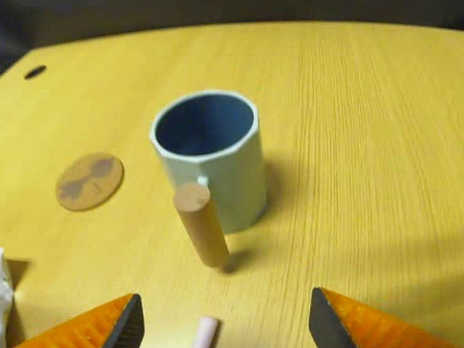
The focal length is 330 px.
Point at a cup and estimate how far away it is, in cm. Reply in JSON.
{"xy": [205, 125], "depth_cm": 27.3}
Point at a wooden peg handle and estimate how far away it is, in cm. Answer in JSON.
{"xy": [196, 208], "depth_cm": 17.3}
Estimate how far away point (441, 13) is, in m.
0.464
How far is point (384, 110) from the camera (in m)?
0.338
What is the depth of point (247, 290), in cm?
22.4
